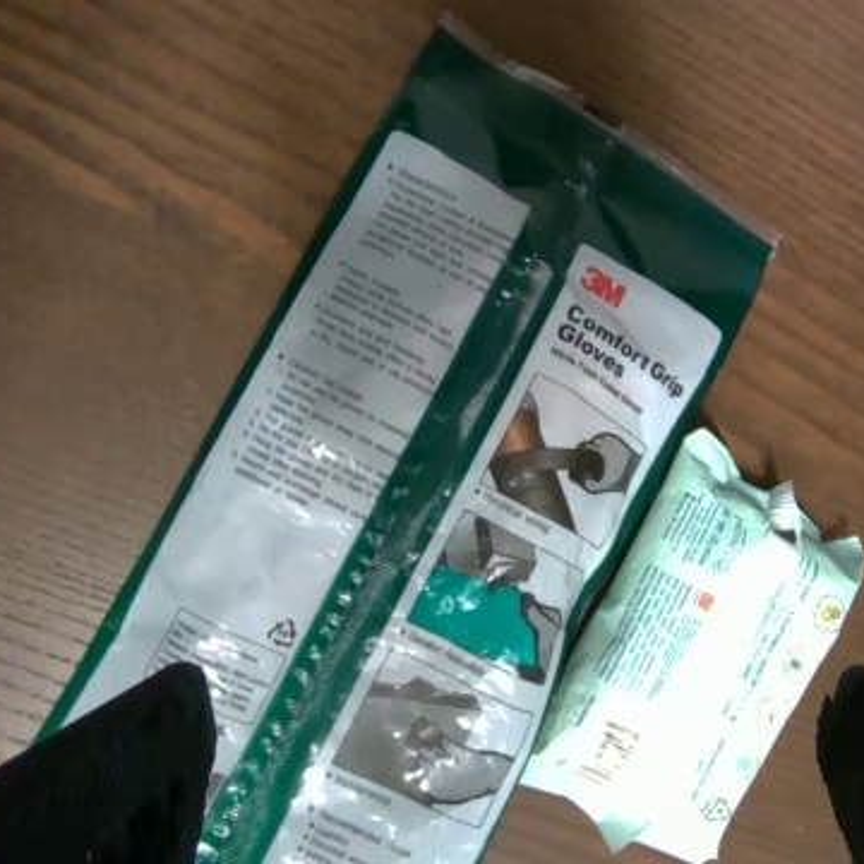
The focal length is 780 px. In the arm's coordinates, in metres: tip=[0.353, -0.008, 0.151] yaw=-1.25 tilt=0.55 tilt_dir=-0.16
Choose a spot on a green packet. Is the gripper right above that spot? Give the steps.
Green packet: at (414, 500)
Spot straight below the gripper: (376, 553)
Error right in the image ≈ 0.011 m
Error up in the image ≈ 0.016 m
Image right, in the arm's axes = (cos(yaw), sin(yaw)) = (cos(-1.25), sin(-1.25)) = (0.315, -0.949)
Image up, in the arm's axes = (-sin(yaw), cos(yaw)) = (0.949, 0.315)
Move = error right * image right + error up * image up = 0.011 * (0.315, -0.949) + 0.016 * (0.949, 0.315) = (0.019, -0.005) m
Target = tip + move = (0.353, -0.008) + (0.019, -0.005) = (0.372, -0.013) m
Distance to move = sqrt(0.019^2 + (-0.005)^2) = 0.01965 m
Lined up (within 0.02 m)? 0.01965 < 0.02, so yes
